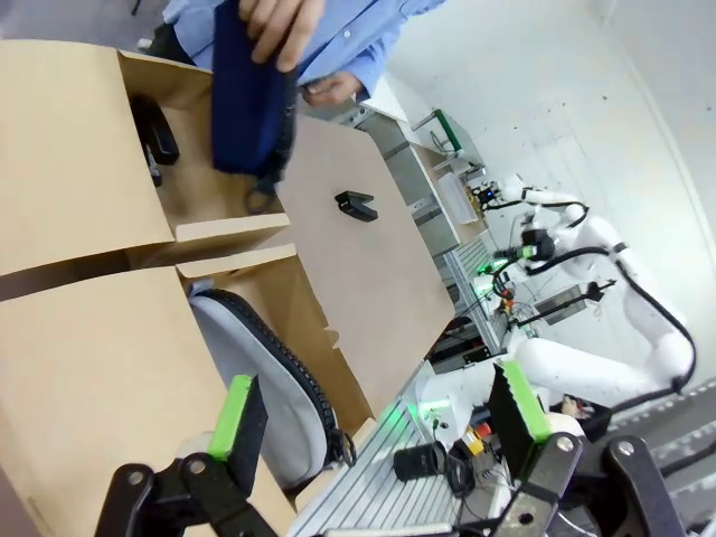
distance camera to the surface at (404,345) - 81 centimetres
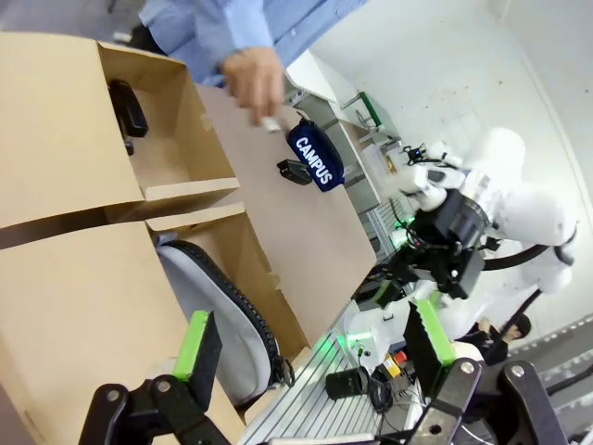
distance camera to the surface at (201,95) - 66 centimetres
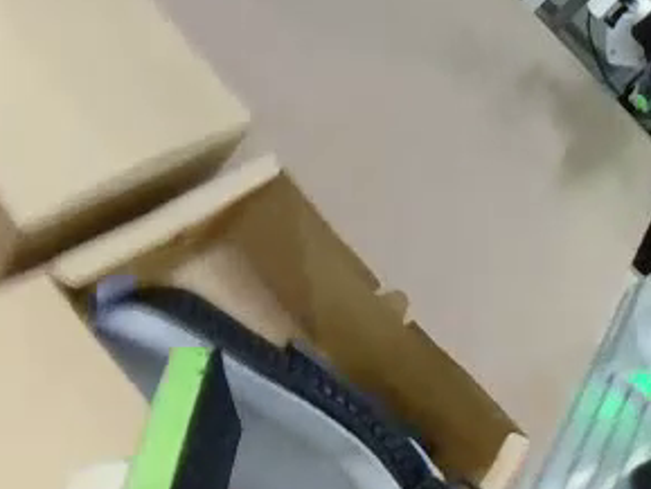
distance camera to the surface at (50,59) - 44 centimetres
